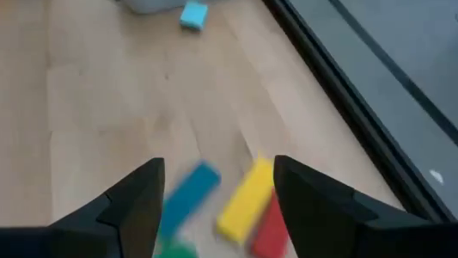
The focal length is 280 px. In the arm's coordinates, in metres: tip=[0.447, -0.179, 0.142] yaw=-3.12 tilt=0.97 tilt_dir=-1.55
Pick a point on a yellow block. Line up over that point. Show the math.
Yellow block: pixel (243, 211)
Spot straight below the gripper: (203, 245)
Offset right in the picture ≈ 0.033 m
Offset up in the picture ≈ 0.023 m
Picture right, in the arm's axes = (cos(yaw), sin(yaw)) = (cos(-3.12), sin(-3.12)) = (-1.000, -0.022)
Picture up, in the arm's axes = (-sin(yaw), cos(yaw)) = (0.022, -1.000)
Move = offset right × picture right + offset up × picture up = 0.033 × (-1.000, -0.022) + 0.023 × (0.022, -1.000) = (-0.032, -0.024) m
Target = tip + move = (0.447, -0.179) + (-0.032, -0.024) = (0.415, -0.203) m
Length of the move = √((-0.032)² + (-0.024)²) = 0.040 m
Already lined up (within 0.02 m)? 0.040 ≥ 0.02, so no
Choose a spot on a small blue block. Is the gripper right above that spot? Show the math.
Small blue block: pixel (195, 9)
Spot straight below the gripper: (203, 245)
Offset right in the picture ≈ -0.007 m
Offset up in the picture ≈ 0.283 m
Picture right, in the arm's axes = (cos(yaw), sin(yaw)) = (cos(-3.12), sin(-3.12)) = (-1.000, -0.022)
Picture up, in the arm's axes = (-sin(yaw), cos(yaw)) = (0.022, -1.000)
Move = offset right × picture right + offset up × picture up = -0.007 × (-1.000, -0.022) + 0.283 × (0.022, -1.000) = (0.013, -0.283) m
Target = tip + move = (0.447, -0.179) + (0.013, -0.283) = (0.460, -0.462) m
Length of the move = √(0.013² + (-0.283)²) = 0.283 m
Lined up (within 0.02 m)? 0.283 ≥ 0.02, so no
